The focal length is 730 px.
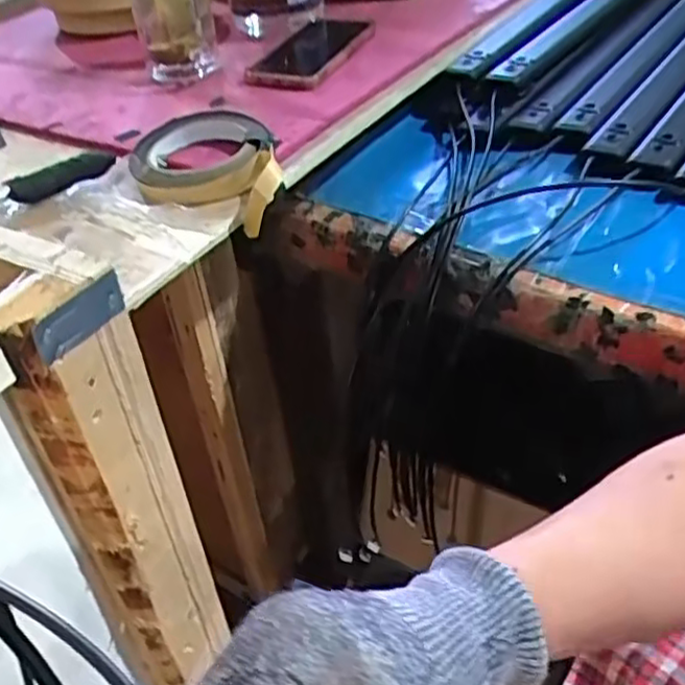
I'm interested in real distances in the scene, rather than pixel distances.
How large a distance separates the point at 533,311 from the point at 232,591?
0.700m

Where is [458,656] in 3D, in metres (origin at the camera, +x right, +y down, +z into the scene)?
(0.037, 0.100, 0.232)

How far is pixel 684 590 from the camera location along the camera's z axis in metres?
0.280

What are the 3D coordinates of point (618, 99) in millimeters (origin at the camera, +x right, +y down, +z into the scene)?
(282, -248, 742)

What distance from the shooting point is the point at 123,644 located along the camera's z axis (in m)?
0.559

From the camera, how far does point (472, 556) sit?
0.882 feet

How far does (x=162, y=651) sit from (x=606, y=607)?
412 millimetres

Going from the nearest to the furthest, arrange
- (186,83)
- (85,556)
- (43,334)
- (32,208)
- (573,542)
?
1. (573,542)
2. (43,334)
3. (85,556)
4. (32,208)
5. (186,83)

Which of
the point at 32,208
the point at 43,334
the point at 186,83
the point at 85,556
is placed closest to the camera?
the point at 43,334

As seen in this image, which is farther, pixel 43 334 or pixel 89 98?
pixel 89 98

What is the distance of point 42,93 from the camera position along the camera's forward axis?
73.8 cm

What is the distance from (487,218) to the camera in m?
0.608

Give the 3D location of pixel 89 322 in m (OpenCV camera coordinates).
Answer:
(-0.137, -0.011, 0.392)

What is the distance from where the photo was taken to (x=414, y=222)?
2.048ft

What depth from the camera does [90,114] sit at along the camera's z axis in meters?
0.687

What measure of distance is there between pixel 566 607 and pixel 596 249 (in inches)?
14.44

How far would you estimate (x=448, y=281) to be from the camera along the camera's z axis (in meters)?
0.593

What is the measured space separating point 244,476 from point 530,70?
539mm

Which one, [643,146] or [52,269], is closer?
[52,269]

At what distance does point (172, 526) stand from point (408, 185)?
36.2cm

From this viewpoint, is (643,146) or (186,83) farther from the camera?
(186,83)

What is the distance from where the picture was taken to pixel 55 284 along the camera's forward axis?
1.235 feet

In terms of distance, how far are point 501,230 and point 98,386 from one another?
1.158 ft
